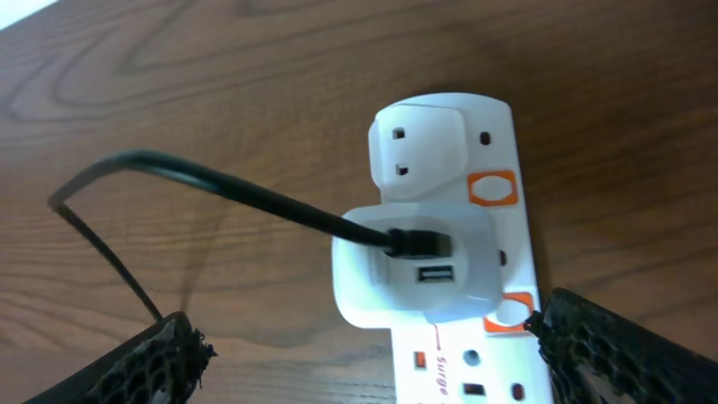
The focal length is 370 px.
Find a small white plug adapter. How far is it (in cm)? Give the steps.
Pixel: (395, 292)
Edge pixels: (333, 270), (498, 255)
Apparent size = sqrt((498 - 333)^2 + (270 - 255)^2) = 166 px
Real size: about 6.6 cm
Distance = focal length * real size / apparent size = 370 * 6.6 / 166 = 14.7 cm
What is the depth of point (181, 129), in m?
0.283
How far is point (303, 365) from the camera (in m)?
0.215
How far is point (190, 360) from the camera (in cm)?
9.6
